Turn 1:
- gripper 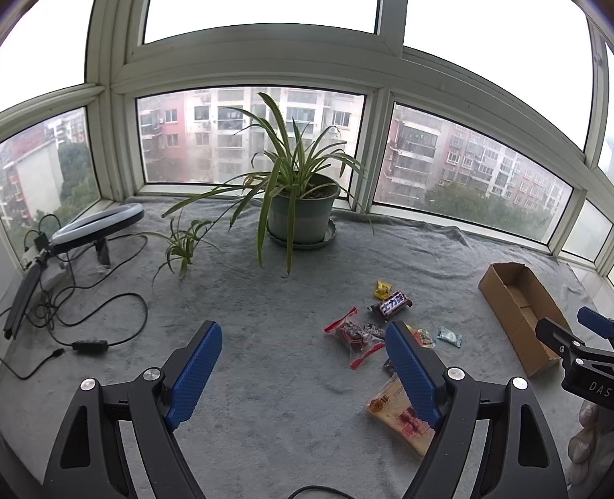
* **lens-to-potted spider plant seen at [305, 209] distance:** 43.8 centimeters
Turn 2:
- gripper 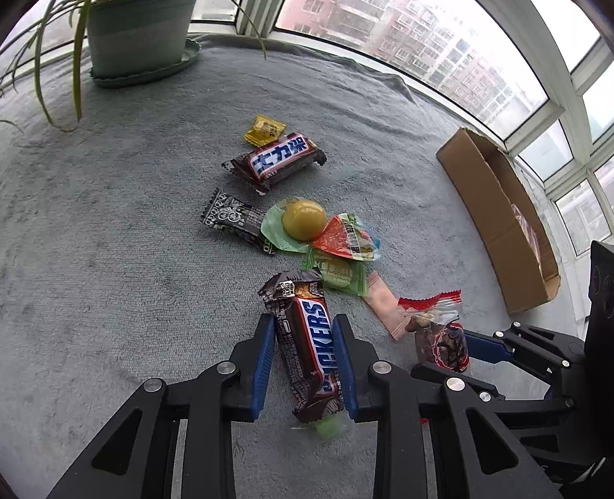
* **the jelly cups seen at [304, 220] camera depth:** 15.7 centimeters
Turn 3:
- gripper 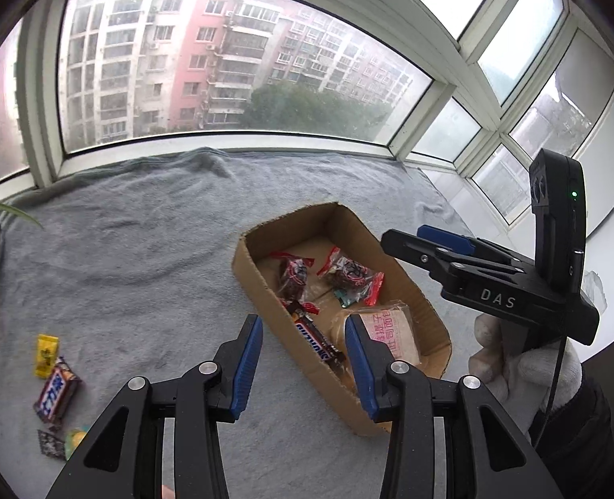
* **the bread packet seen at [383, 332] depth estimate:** 25.7 centimeters
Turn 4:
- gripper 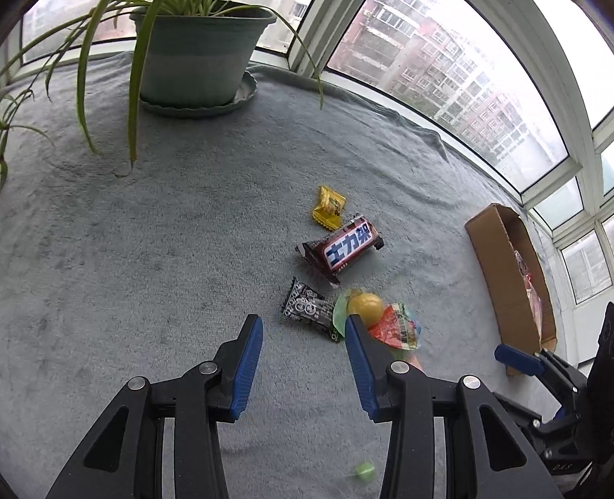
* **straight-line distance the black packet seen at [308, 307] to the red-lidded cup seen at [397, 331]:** 7.3 centimeters
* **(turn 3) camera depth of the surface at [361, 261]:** 34.9 centimeters
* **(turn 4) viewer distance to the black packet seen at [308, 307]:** 16.3 centimeters
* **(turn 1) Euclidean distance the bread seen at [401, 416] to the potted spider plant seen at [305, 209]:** 35.7 centimeters
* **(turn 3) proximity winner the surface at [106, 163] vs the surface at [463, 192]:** the surface at [106, 163]
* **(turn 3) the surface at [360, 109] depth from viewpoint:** 54.5 centimeters
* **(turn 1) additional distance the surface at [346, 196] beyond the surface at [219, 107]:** 12.7 centimeters
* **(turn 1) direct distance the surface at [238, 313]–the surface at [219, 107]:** 50.8 centimeters
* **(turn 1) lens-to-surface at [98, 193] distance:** 54.7 centimeters
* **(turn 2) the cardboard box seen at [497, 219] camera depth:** 23.6 centimeters
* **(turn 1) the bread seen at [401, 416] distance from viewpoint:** 21.3 centimeters
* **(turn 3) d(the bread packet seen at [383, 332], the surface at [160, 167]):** 40.1 centimeters
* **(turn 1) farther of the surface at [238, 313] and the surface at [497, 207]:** the surface at [497, 207]
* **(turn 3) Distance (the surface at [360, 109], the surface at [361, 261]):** 42.5 centimeters
